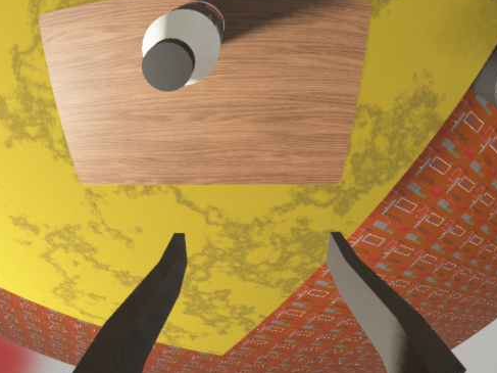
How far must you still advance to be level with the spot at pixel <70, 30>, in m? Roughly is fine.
0.18 metres.
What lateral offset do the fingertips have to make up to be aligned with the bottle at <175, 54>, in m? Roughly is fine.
Left: 0.05 metres.
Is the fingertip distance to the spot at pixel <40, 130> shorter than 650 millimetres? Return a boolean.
True
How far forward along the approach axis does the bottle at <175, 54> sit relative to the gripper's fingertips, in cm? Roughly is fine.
3 centimetres.
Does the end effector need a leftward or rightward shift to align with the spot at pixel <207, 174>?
Left.
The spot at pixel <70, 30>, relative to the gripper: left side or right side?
Left.
